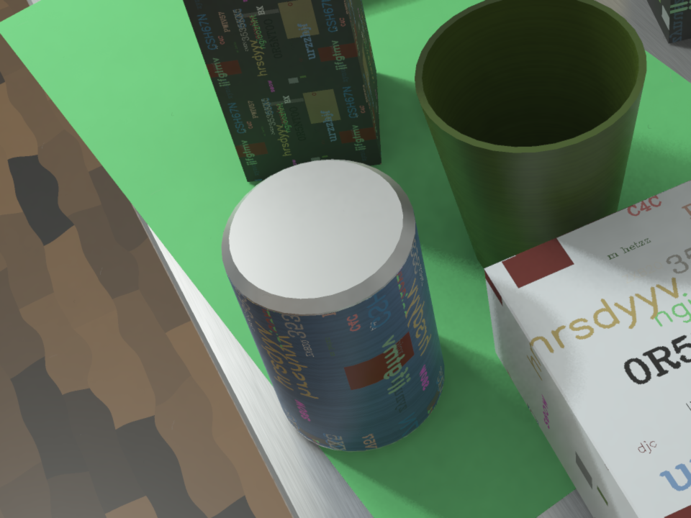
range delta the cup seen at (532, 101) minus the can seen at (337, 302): 119 millimetres
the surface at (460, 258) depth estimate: 573 millimetres
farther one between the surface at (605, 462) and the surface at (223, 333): the surface at (223, 333)
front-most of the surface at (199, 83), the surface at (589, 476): the surface at (589, 476)
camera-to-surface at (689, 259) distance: 474 millimetres
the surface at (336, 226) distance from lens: 453 millimetres
